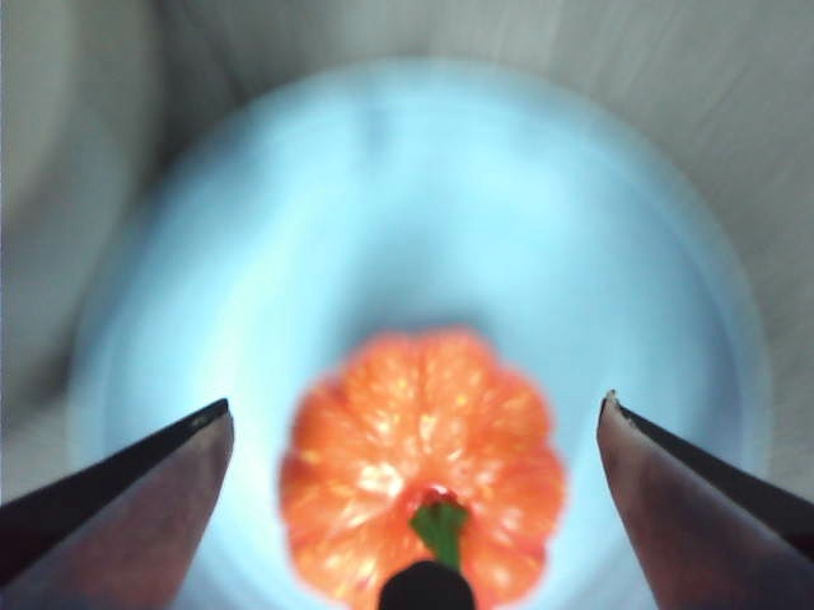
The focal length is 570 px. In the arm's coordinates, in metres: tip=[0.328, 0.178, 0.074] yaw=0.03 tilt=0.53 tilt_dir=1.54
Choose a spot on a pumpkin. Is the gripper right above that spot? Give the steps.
Pumpkin: pixel (426, 477)
Spot straight below the gripper: (416, 413)
Gap right in the picture ≈ 0.003 m
Gap up in the picture ≈ -0.015 m
Picture right, in the arm's axes = (cos(yaw), sin(yaw)) = (cos(0.03), sin(0.03)) = (1.000, 0.030)
Picture up, in the arm's axes = (-sin(yaw), cos(yaw)) = (-0.030, 1.000)
Move = gap right × picture right + gap up × picture up = 0.003 × (1.000, 0.030) + (-0.015) × (-0.030, 1.000) = (0.003, -0.015) m
Goal = tip + move = (0.328, 0.178) + (0.003, -0.015) = (0.331, 0.163) m
Length of the move = √(0.003² + (-0.015)²) = 0.015 m
Lined up (within 0.02 m)? 0.015 < 0.02, so yes
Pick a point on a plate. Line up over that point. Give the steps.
Plate: pixel (420, 216)
Spot straight below the gripper: (416, 413)
Gap right in the picture ≈ 0.002 m
Gap up in the picture ≈ 0.064 m
Picture right, in the arm's axes = (cos(yaw), sin(yaw)) = (cos(0.03), sin(0.03)) = (1.000, 0.030)
Picture up, in the arm's axes = (-sin(yaw), cos(yaw)) = (-0.030, 1.000)
Move = gap right × picture right + gap up × picture up = 0.002 × (1.000, 0.030) + 0.064 × (-0.030, 1.000) = (0.000, 0.064) m
Goal = tip + move = (0.328, 0.178) + (0.000, 0.064) = (0.328, 0.242) m
Length of the move = √(0.000² + 0.064²) = 0.064 m
Lined up before moving (within 0.02 m)? 0.064 ≥ 0.02, so no
